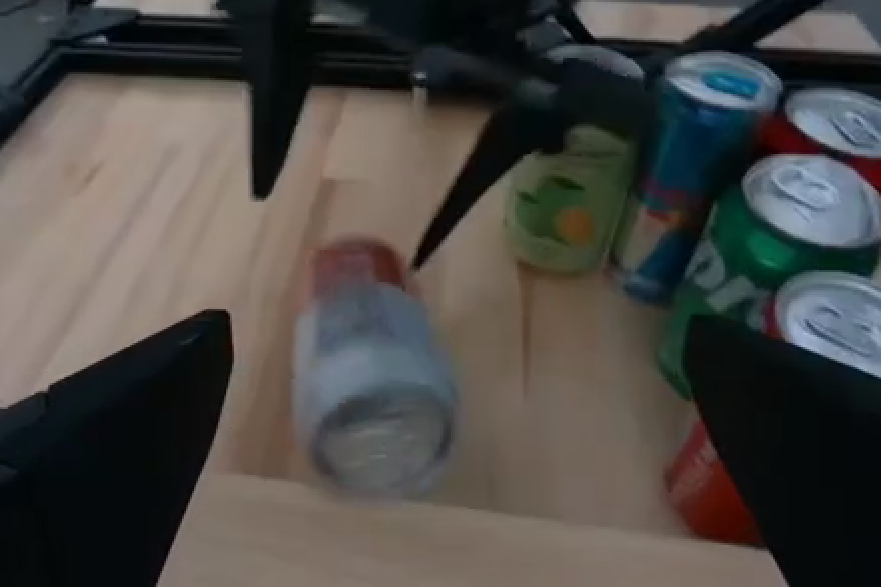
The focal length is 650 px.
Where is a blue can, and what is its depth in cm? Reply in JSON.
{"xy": [693, 167], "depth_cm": 30.7}
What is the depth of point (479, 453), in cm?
31.0
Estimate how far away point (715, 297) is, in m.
0.280
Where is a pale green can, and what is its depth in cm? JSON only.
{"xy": [575, 195], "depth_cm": 34.0}
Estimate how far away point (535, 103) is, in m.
0.223
